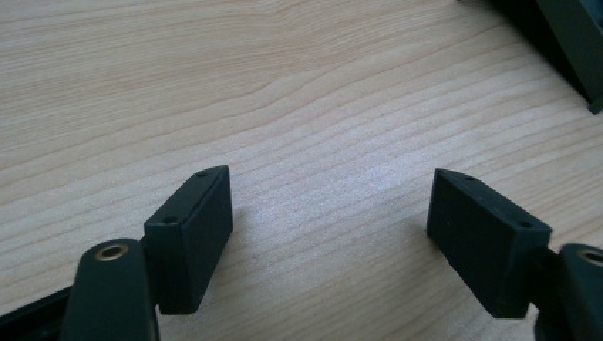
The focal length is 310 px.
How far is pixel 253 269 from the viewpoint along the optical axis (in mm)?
100

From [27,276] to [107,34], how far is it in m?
0.117

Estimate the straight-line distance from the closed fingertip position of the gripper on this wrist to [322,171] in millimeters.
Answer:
9

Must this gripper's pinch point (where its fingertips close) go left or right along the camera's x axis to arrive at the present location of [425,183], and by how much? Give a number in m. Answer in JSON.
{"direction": "right", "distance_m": 0.037}

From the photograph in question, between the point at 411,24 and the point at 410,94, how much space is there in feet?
0.167

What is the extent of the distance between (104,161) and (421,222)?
0.121 metres

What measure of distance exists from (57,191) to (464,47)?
18.9 centimetres

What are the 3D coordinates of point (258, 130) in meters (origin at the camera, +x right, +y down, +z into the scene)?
(-0.018, -0.017, 0.127)

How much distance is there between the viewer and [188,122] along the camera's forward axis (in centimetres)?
12.8

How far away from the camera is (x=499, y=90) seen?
0.457ft

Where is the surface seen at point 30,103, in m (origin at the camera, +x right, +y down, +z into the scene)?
(-0.116, -0.029, 0.132)

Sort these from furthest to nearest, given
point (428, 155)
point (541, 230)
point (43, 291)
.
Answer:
point (428, 155)
point (43, 291)
point (541, 230)

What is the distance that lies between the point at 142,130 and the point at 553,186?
0.531 ft

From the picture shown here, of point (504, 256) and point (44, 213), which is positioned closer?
point (504, 256)

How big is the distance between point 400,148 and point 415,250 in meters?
0.041

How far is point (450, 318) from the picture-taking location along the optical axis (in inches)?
3.70

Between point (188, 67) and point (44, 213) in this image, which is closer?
point (44, 213)

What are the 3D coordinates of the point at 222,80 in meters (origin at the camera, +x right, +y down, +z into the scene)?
(-0.036, -0.041, 0.140)

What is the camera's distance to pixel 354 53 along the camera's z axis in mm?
151

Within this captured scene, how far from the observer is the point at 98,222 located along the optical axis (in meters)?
0.106

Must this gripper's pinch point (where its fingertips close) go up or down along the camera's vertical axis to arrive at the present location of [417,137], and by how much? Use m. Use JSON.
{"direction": "up", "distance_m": 0.021}

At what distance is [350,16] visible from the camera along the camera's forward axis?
0.166 metres

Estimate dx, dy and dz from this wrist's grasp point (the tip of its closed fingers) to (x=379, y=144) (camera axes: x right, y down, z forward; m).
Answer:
(0.022, -0.018, 0.011)

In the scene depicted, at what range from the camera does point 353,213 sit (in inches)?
4.33

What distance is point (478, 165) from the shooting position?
11.9cm

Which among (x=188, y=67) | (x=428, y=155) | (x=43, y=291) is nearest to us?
(x=43, y=291)

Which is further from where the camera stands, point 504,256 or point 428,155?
point 428,155
